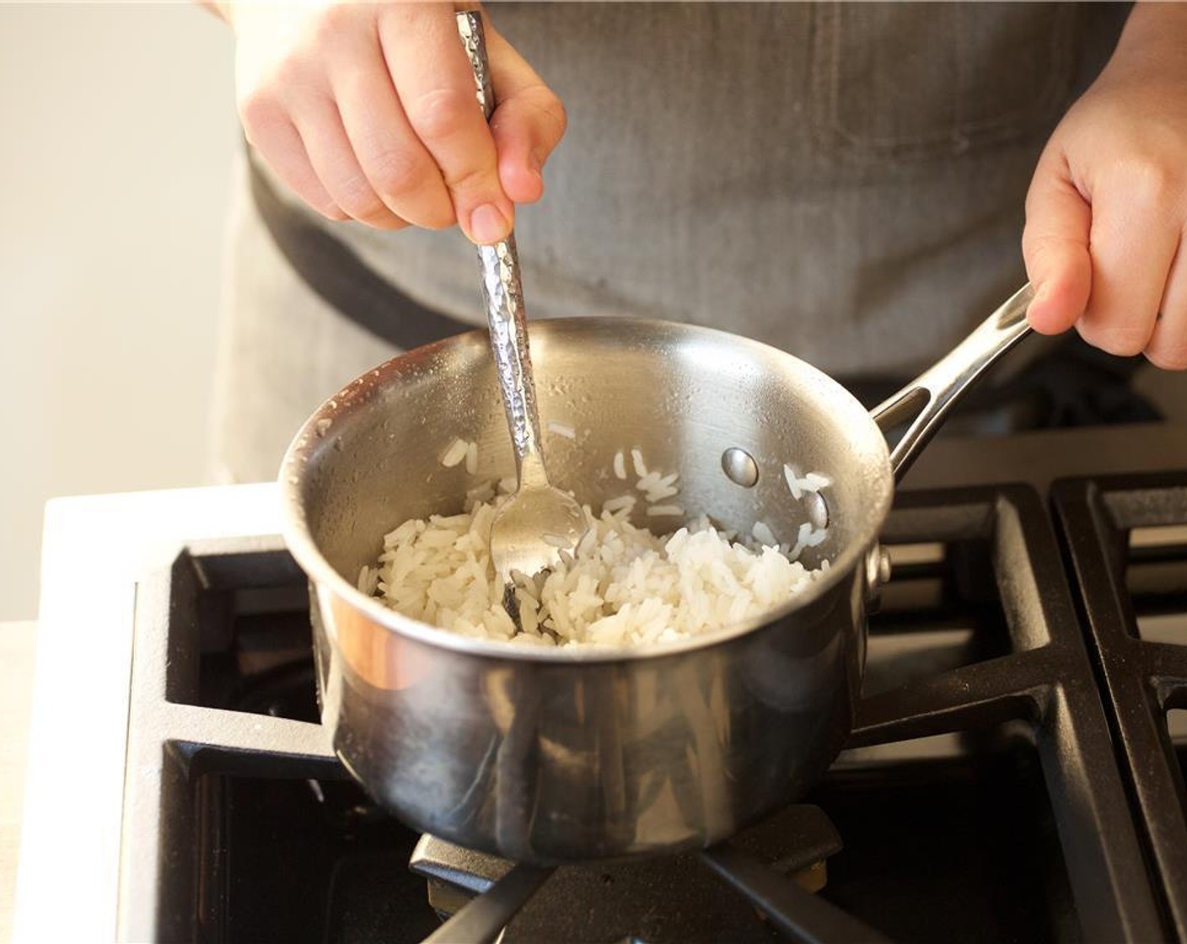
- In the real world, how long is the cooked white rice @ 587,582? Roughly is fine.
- 134 mm.
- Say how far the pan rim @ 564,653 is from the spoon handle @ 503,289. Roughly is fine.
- 148 mm.
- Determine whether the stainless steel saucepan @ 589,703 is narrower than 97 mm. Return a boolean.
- False
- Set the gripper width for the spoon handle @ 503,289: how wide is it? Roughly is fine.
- 11 mm.
